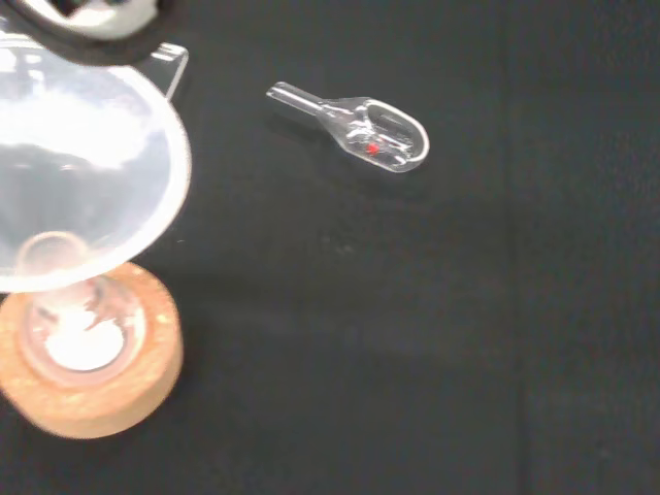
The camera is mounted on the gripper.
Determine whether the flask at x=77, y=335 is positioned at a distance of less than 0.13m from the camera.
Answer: No
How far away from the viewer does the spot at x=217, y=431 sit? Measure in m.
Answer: About 0.297m
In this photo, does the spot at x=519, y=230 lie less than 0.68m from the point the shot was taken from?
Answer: Yes
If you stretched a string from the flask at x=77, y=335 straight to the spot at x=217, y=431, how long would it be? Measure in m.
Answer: About 0.078m
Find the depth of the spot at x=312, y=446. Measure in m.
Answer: About 0.300m
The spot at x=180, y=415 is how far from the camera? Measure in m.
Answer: About 0.298m
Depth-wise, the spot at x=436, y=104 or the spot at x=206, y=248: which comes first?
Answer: The spot at x=206, y=248
